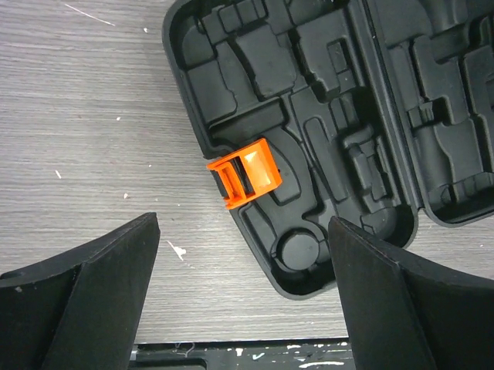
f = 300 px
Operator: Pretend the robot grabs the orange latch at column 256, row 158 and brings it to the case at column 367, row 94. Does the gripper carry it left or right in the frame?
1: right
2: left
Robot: 1: right
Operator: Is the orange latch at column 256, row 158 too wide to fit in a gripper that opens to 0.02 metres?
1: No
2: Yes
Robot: 2: Yes
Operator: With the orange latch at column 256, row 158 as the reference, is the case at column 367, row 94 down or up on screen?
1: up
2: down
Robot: 1: up
